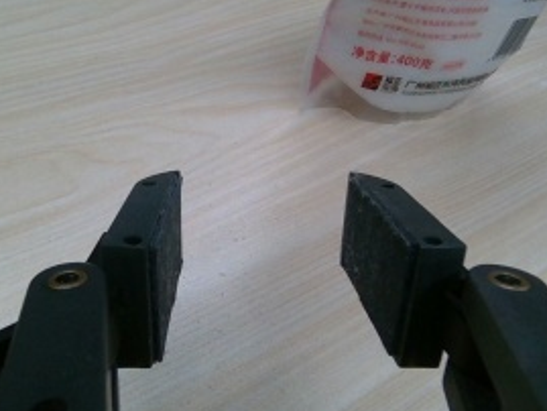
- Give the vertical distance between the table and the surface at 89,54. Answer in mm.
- approximately 0mm
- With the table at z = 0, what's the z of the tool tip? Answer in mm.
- approximately 65mm
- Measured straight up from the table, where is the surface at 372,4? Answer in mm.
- approximately 59mm
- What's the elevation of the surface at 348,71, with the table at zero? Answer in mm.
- approximately 26mm
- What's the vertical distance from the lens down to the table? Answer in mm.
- approximately 147mm
